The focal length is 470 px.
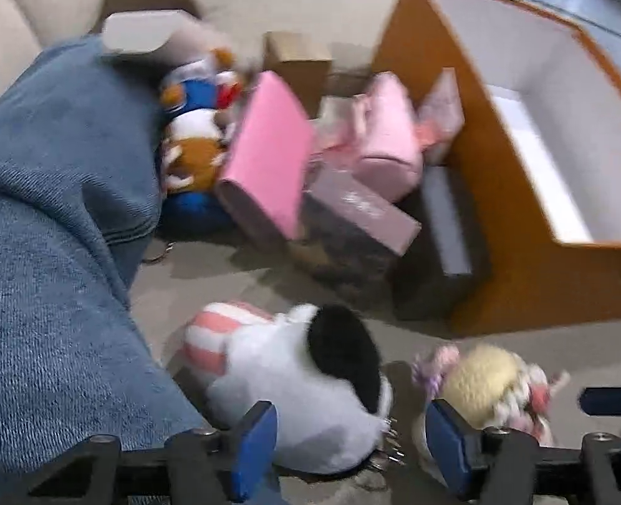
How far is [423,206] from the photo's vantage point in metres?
0.27

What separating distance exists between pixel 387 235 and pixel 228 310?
9.5 cm

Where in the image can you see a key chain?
(314, 389)

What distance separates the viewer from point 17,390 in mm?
130

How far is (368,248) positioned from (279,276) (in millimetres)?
85

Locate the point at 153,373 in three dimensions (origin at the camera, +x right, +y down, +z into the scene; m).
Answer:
(-0.068, 0.050, 0.186)

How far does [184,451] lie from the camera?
88 mm

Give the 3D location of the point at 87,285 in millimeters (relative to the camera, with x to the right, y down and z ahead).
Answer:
(-98, 12, 186)

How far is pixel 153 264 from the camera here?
30.0cm

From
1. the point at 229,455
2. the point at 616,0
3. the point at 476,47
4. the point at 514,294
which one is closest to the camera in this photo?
the point at 229,455

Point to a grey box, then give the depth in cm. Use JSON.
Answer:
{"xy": [445, 233], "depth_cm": 26.2}

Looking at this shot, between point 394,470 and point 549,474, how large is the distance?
197 mm

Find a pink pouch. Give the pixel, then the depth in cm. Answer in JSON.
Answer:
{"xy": [388, 139], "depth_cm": 27.0}

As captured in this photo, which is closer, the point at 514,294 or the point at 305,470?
the point at 305,470

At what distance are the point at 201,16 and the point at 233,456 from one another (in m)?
0.49

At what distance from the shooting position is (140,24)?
0.28 m

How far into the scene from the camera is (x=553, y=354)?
317mm

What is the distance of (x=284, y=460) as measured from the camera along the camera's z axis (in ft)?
0.73

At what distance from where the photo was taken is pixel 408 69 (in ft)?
1.20
